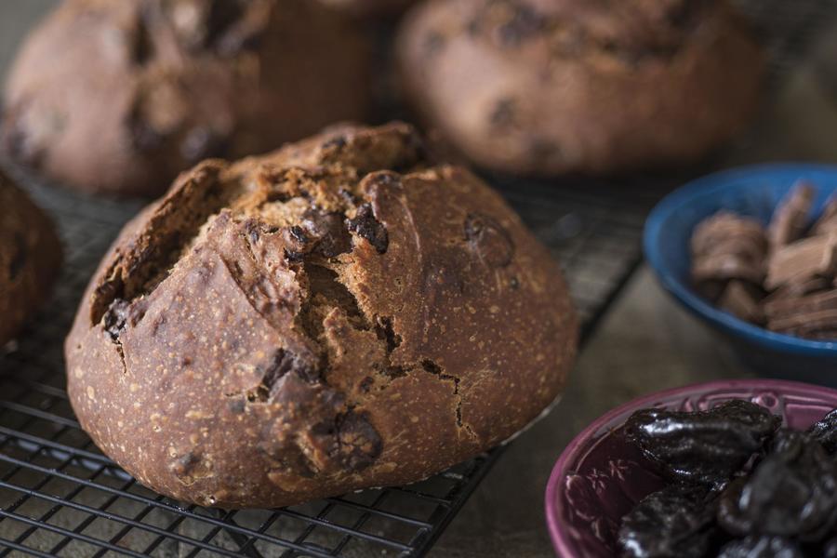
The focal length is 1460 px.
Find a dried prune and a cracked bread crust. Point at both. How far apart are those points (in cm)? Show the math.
Dried prune: pixel (702, 439), depth ≈ 35.6 cm
Cracked bread crust: pixel (318, 324), depth ≈ 38.0 cm
Offset in the image plane ≈ 9.9 cm
Depth offset = 38.0 − 35.6 = 2.4 cm
Distance = √(offset in the image plane² + depth offset²) = √(9.9² + 2.4²) = 10.2 cm
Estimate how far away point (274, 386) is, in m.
0.369
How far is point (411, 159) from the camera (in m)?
0.439
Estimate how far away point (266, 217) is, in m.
0.400
